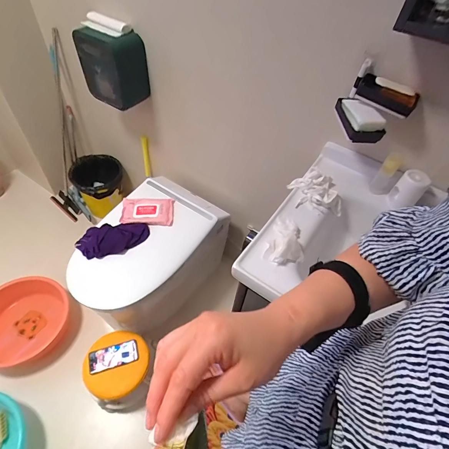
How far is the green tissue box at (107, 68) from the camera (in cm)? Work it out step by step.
Opposite edges: (121, 34), (121, 111)
Physical size parallel to the image plane: about 28.7 cm
Apparent size = 111 - 34 = 77 px
Focal length: about 300 px
Depth = focal length * physical size / apparent size = 300 * 28.7 / 77 = 111.8 cm
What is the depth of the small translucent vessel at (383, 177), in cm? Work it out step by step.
Opposite edges: (396, 155), (373, 193)
Physical size parallel to the image plane: about 11.6 cm
Apparent size = sqrt((396 - 373)^2 + (193 - 155)^2) = 44 px
Depth = focal length * physical size / apparent size = 300 * 11.6 / 44 = 79.1 cm
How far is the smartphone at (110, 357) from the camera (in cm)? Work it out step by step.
Opposite edges: (88, 364), (137, 349)
Physical size parallel to the image plane: about 19.0 cm
Apparent size = sqrt((137 - 88)^2 + (364 - 349)^2) = 51 px
Depth = focal length * physical size / apparent size = 300 * 19.0 / 51 = 111.8 cm
